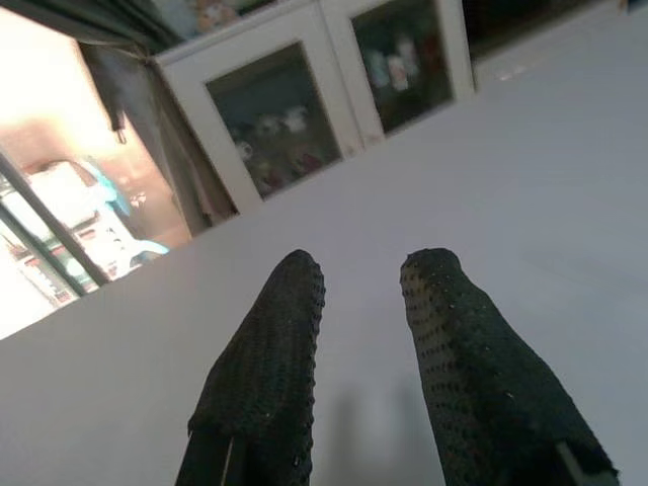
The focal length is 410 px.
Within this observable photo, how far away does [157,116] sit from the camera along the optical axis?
1.022m

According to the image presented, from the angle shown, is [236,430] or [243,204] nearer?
[236,430]

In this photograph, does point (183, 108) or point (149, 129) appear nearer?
point (183, 108)

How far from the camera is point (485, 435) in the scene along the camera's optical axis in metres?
0.057

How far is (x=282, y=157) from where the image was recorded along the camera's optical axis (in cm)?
97.6

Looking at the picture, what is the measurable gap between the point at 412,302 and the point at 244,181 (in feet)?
2.882

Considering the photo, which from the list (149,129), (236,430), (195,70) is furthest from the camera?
(149,129)

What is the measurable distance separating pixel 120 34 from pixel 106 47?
0.050 m

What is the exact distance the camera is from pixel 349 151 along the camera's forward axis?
3.254ft

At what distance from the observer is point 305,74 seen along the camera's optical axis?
90.2 cm

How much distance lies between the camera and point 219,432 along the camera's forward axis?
0.185 ft

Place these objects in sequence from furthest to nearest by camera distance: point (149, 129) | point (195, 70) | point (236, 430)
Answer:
point (149, 129), point (195, 70), point (236, 430)

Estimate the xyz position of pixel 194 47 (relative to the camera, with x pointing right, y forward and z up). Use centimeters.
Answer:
(-25.6, 79.6, 38.2)

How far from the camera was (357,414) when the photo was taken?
19.3 cm

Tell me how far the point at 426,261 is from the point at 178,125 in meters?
1.020

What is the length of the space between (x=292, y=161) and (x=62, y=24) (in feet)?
1.817

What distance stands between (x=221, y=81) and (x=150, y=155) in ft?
1.428

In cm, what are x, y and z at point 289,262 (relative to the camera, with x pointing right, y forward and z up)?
(-0.9, 9.5, -0.4)

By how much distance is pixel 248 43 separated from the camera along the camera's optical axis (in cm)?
82.8

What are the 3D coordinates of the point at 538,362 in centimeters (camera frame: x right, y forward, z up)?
(3.3, 6.3, -1.8)

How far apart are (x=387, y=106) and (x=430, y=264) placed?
997mm

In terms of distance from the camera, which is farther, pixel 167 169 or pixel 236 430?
pixel 167 169

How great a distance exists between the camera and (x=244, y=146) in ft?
3.050
